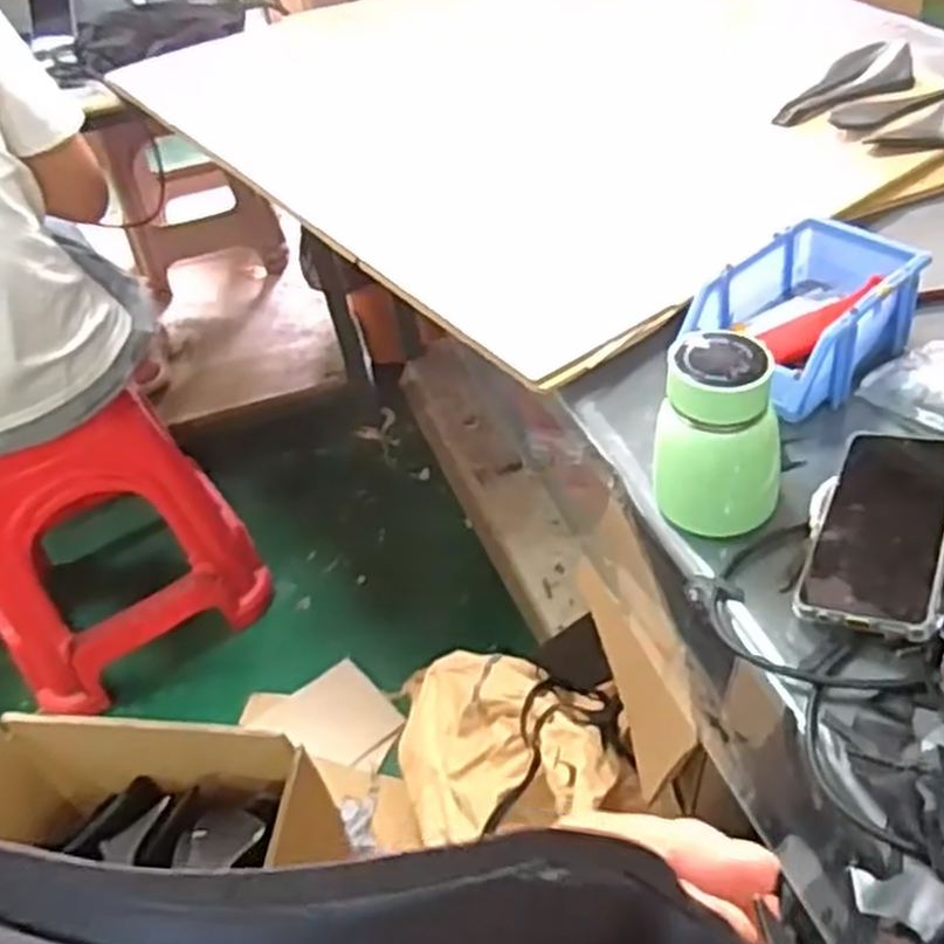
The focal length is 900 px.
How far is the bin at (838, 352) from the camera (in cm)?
70.9
